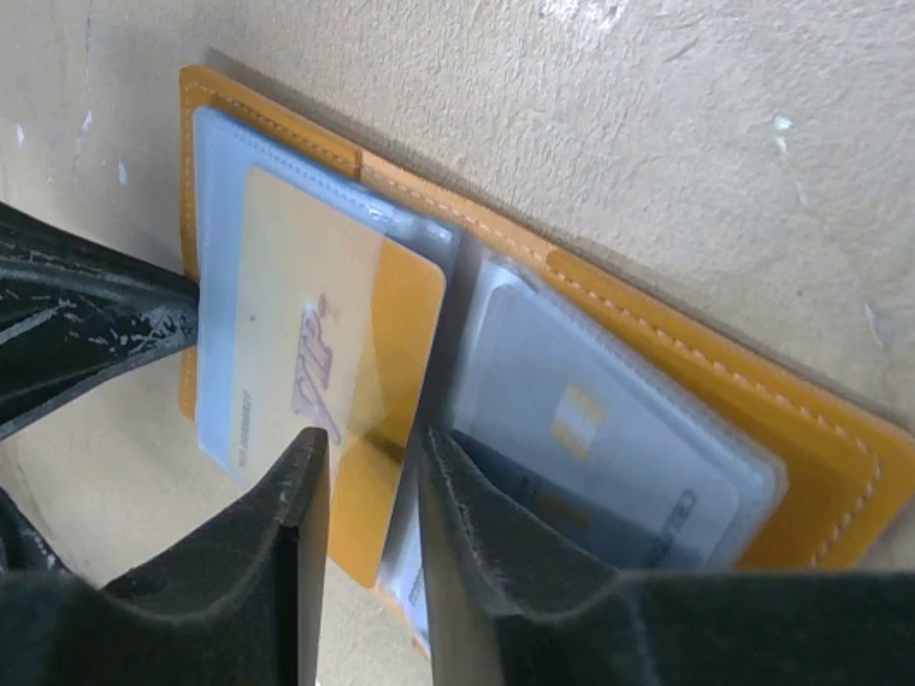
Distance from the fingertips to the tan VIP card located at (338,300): 3 centimeters.
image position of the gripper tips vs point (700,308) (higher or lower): Lower.
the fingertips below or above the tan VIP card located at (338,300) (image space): Below.
